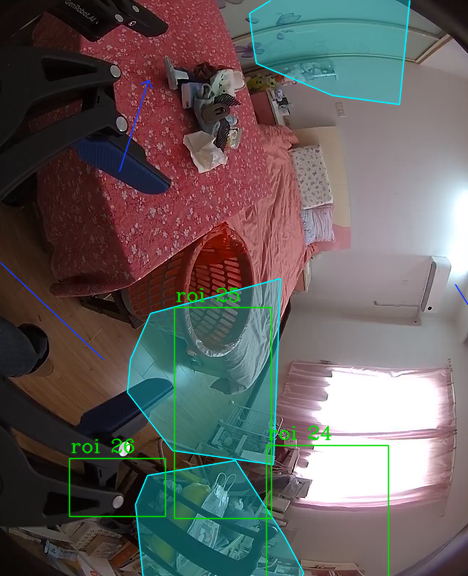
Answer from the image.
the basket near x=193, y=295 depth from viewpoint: 64.0 cm
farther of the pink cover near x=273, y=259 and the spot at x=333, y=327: the spot at x=333, y=327
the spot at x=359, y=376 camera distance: 214.6 cm
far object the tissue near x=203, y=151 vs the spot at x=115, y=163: the tissue near x=203, y=151
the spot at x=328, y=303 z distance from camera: 310.5 cm
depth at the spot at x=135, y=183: 9.2 cm
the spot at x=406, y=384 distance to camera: 179.4 cm
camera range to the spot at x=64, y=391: 66.9 cm
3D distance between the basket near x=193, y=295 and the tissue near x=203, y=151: 41.7 cm
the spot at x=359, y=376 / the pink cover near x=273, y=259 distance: 184.6 cm
